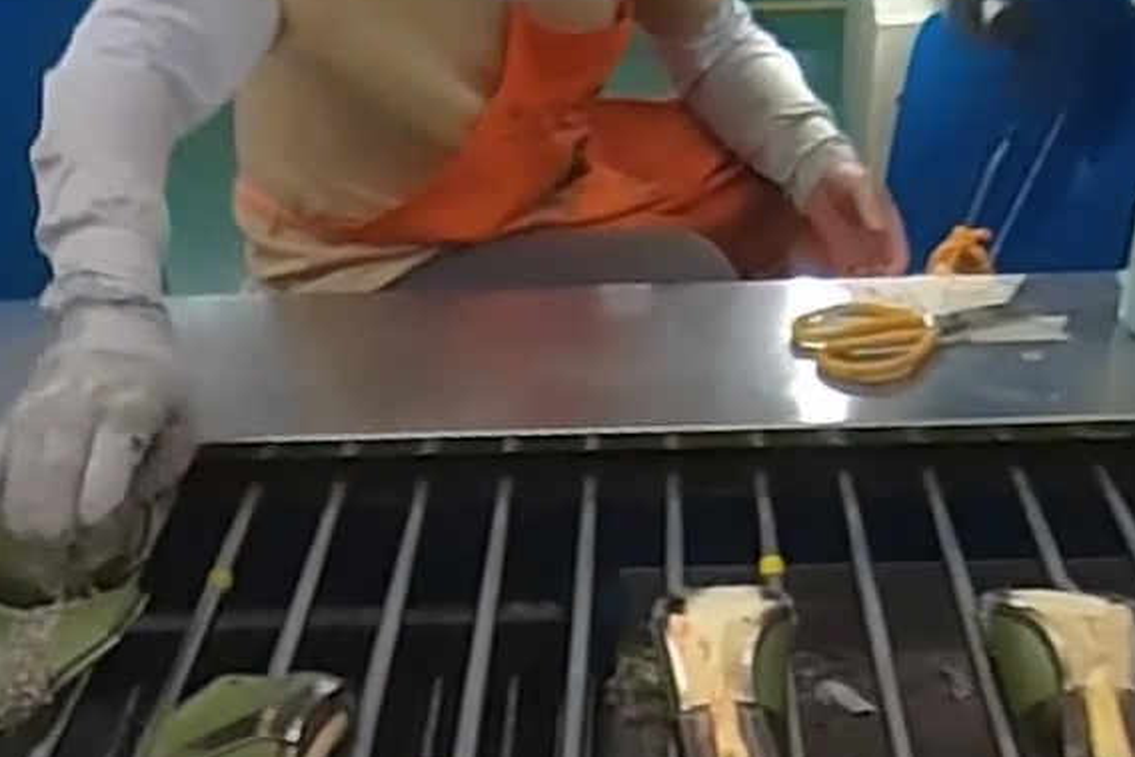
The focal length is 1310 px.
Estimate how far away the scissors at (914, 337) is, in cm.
105.4
